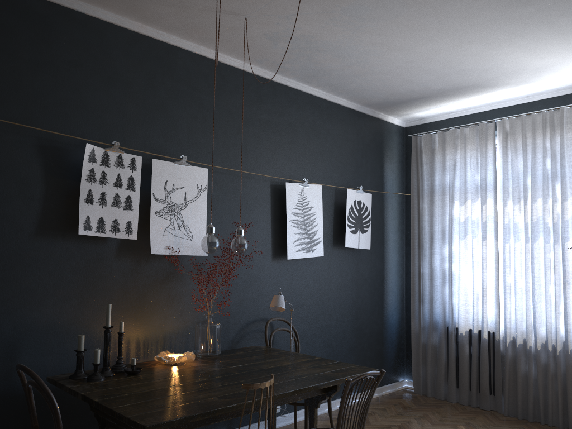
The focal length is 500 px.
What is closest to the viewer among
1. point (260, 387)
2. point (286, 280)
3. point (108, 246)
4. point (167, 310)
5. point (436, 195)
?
point (260, 387)

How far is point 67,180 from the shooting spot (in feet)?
9.99

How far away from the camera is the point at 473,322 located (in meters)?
4.83

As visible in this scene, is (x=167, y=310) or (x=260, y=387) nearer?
(x=260, y=387)

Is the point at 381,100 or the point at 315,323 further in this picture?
the point at 381,100

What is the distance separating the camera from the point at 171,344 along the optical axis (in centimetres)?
350

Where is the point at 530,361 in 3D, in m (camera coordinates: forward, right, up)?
(4.40, 2.17, -1.24)

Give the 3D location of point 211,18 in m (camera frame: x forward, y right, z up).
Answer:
(3.31, -0.49, 1.36)

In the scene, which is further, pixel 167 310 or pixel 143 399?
pixel 167 310

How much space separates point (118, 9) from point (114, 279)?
1.75 metres

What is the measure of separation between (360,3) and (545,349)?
3344 mm

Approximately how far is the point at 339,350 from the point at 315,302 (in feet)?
1.94

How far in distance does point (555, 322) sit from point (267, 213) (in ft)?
8.77

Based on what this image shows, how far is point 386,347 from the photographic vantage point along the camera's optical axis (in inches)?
210

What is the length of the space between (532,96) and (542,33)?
4.57 feet

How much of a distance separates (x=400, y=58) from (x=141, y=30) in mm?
1975

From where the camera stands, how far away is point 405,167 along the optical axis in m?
5.70

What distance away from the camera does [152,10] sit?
3219 millimetres

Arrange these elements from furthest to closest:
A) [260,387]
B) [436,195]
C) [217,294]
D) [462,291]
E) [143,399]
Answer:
[436,195] → [462,291] → [217,294] → [143,399] → [260,387]

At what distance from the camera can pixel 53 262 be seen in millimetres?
2965

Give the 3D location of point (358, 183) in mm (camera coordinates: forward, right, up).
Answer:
(5098, 750, 401)

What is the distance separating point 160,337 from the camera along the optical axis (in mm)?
3444

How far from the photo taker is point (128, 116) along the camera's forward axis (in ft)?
11.0
